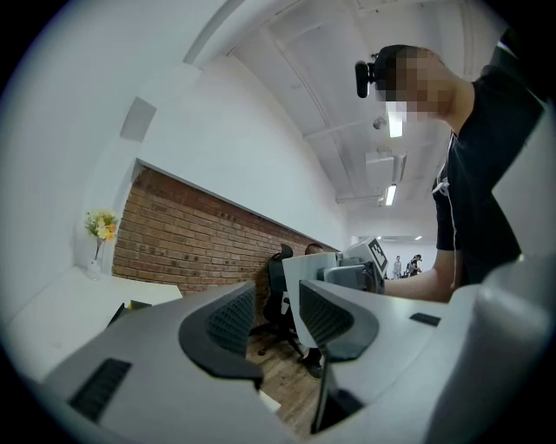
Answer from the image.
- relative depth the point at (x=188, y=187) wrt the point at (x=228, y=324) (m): 0.76
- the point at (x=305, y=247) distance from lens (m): 2.23
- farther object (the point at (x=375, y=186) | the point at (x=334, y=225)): point at (x=334, y=225)
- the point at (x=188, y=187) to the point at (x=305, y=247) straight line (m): 1.93
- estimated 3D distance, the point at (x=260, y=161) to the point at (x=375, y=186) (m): 2.48
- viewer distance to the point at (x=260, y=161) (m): 1.22
